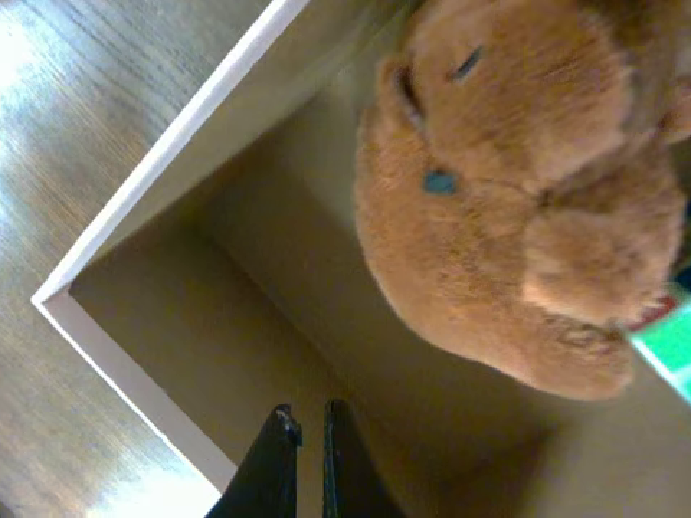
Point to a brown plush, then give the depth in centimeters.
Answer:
(517, 202), 12.0 centimeters

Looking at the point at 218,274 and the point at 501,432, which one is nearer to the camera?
the point at 218,274

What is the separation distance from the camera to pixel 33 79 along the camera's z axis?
21.2 centimetres

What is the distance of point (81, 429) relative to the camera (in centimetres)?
27.7

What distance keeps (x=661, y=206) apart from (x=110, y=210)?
131mm

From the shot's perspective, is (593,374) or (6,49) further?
(6,49)

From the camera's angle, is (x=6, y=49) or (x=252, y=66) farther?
(x=6, y=49)

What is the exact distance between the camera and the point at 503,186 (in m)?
0.120

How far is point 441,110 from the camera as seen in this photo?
0.395 feet

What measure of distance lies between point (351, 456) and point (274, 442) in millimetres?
12

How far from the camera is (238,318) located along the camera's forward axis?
0.626 ft

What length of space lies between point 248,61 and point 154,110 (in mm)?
134

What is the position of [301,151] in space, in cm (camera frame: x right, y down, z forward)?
(-1.9, -4.6, 19.9)

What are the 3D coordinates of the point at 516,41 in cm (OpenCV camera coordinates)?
(3.8, -4.9, 10.9)

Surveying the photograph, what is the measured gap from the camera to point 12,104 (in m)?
0.218

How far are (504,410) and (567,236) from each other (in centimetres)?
12.8

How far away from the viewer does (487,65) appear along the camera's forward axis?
0.370ft

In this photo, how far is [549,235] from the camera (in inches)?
4.65

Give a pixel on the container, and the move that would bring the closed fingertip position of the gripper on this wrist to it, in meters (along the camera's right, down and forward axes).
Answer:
(184, 130), offset (-0.026, -0.064, 0.008)
